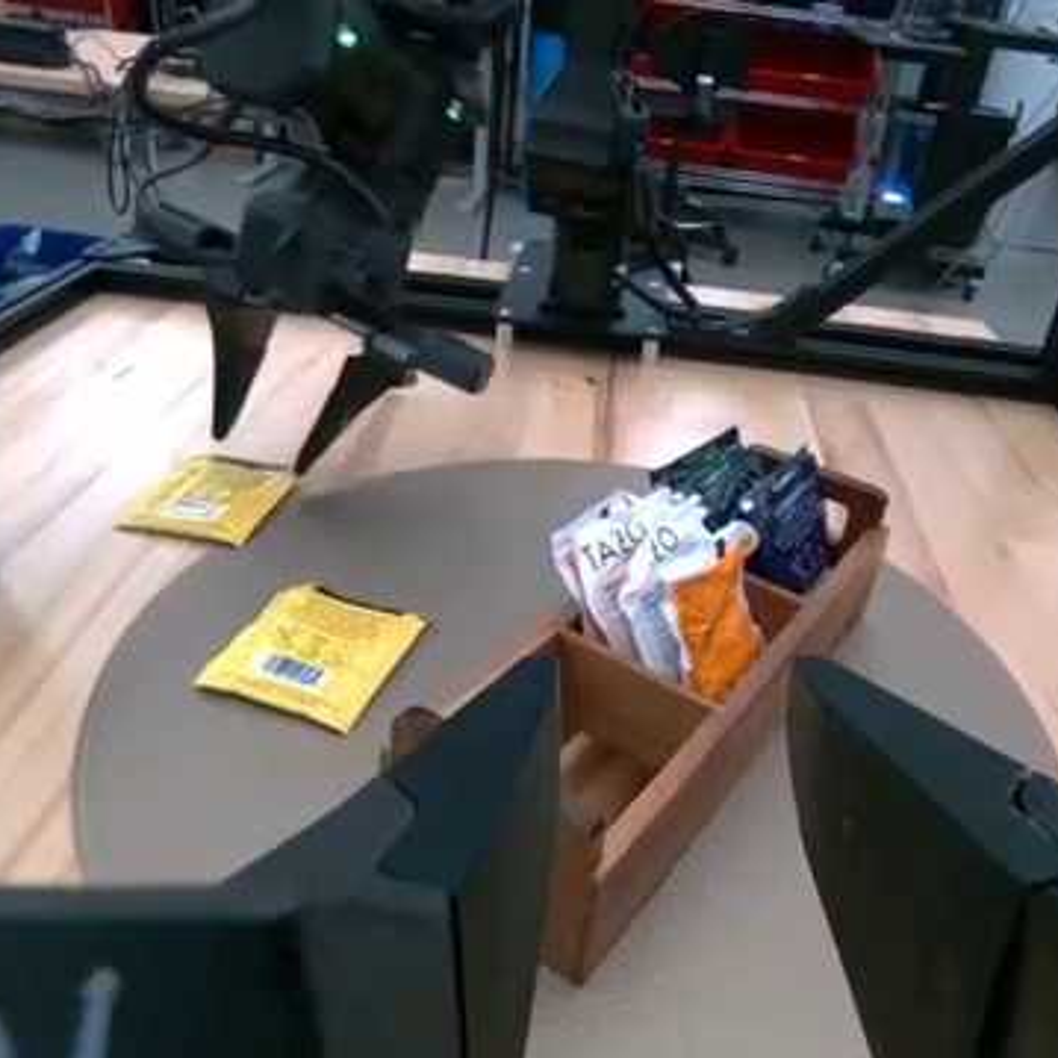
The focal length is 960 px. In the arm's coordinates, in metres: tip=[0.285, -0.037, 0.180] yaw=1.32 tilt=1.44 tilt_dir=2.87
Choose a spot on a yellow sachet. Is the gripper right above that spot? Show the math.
Yellow sachet: pixel (310, 658)
Spot straight below the gripper: below the picture
Gap right in the picture ≈ -0.102 m
Gap up in the picture ≈ 0.228 m
Picture right, in the arm's axes = (cos(yaw), sin(yaw)) = (cos(1.32), sin(1.32)) = (0.248, 0.969)
Picture up, in the arm's axes = (-sin(yaw), cos(yaw)) = (-0.969, 0.248)
Move = gap right * picture right + gap up * picture up = -0.102 * (0.248, 0.969) + 0.228 * (-0.969, 0.248) = (-0.246, -0.042) m
New position = tip + move = (0.285, -0.037) + (-0.246, -0.042) = (0.039, -0.079) m
Distance to move = sqrt((-0.246)^2 + (-0.042)^2) = 0.250 m
Lined up (within 0.02 m)? 0.250 >= 0.02, so no
